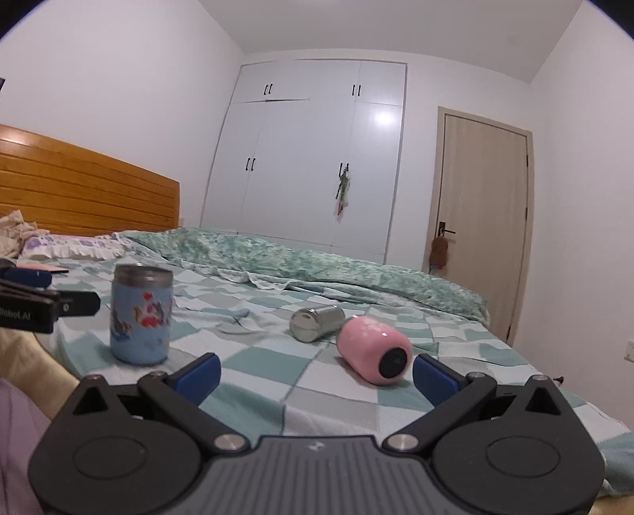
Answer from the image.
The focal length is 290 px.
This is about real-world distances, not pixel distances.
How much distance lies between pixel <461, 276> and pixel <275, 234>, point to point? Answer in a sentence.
Measured point to point, pixel <461, 276> and pixel <275, 234> are 156 cm apart.
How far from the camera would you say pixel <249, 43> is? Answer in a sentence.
The distance from the camera to pixel <249, 43> is 221 cm.
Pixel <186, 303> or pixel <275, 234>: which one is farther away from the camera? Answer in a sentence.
Comparing pixel <275, 234> and pixel <186, 303>, the more distant object is pixel <275, 234>.
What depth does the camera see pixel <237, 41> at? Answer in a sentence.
The z-distance from the camera to pixel <237, 41> is 216 cm.
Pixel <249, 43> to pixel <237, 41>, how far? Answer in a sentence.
The Euclidean distance from pixel <249, 43> to pixel <237, 41> measures 13 cm.
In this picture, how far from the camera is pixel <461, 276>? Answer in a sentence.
The camera sees pixel <461, 276> at a depth of 212 cm.
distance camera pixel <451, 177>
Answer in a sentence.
The camera is separated from pixel <451, 177> by 209 cm.
